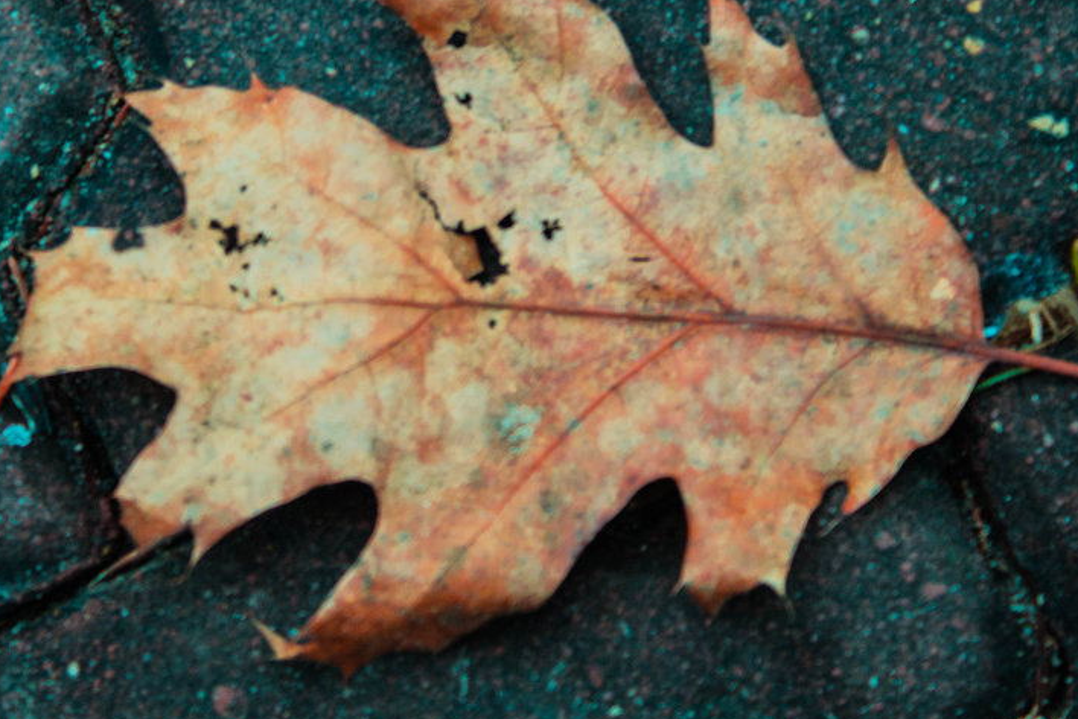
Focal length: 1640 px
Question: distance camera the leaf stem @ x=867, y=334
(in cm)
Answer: 23.6 cm.

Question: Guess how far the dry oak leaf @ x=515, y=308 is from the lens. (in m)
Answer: 0.232 m.

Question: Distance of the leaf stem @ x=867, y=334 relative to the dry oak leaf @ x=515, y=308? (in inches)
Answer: 2.0 in.

